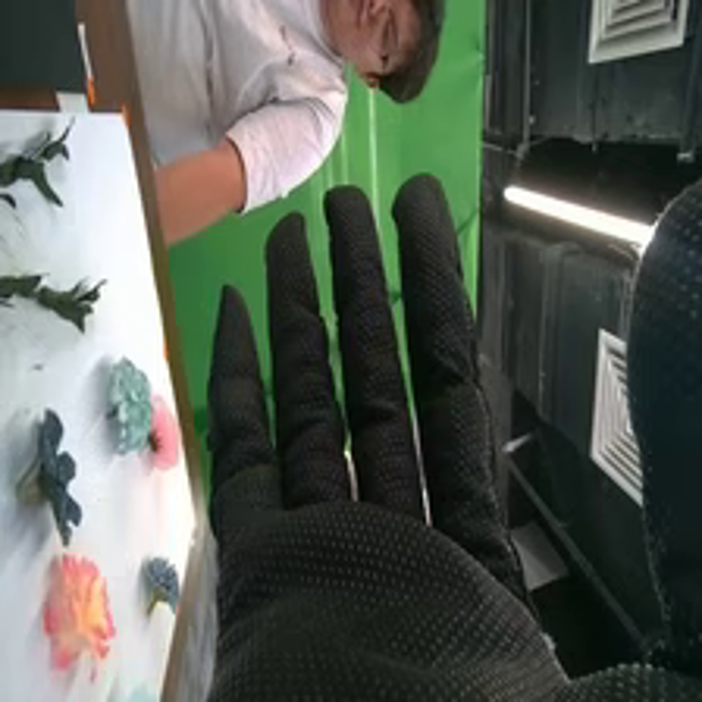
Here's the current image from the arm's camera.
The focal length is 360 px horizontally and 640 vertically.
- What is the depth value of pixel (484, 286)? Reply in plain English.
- The distance from the camera to pixel (484, 286) is 110.0 inches.
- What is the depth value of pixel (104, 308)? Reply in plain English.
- The distance from the camera to pixel (104, 308) is 11.7 inches.
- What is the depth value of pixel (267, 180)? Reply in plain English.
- The distance from the camera to pixel (267, 180) is 26.6 inches.
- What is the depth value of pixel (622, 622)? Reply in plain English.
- The distance from the camera to pixel (622, 622) is 85.7 inches.
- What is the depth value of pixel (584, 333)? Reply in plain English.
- The distance from the camera to pixel (584, 333) is 79.5 inches.
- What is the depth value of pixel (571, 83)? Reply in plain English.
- The distance from the camera to pixel (571, 83) is 76.3 inches.
